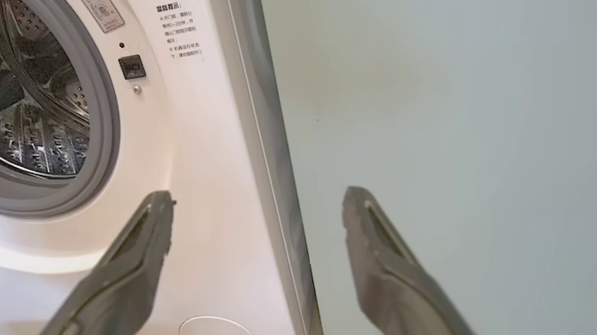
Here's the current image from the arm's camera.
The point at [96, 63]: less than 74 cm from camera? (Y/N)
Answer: Y.
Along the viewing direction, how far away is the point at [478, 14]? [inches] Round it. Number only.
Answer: 13
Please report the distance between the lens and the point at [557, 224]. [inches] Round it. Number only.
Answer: 17
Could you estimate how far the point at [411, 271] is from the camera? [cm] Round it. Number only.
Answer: 8
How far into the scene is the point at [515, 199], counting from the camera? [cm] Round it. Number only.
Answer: 43
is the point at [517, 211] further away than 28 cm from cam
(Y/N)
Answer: Y.
